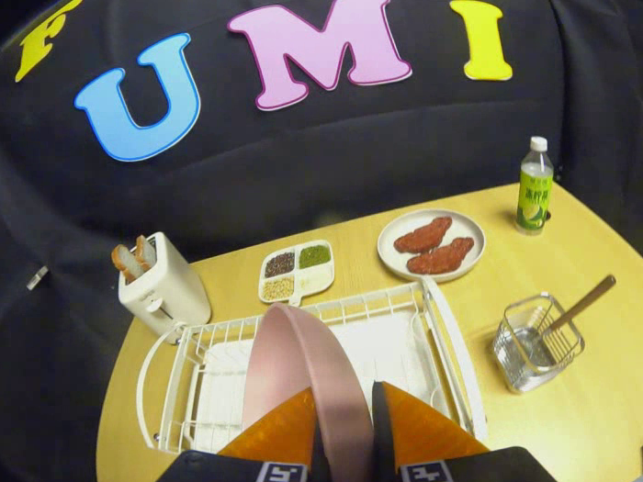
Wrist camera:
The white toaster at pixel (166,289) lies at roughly 46 centimetres from the camera.
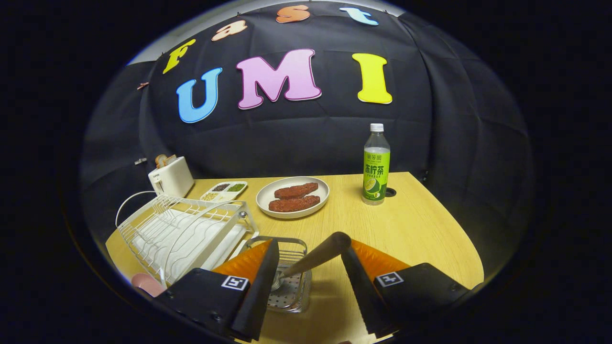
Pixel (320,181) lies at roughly 45 centimetres from the camera.
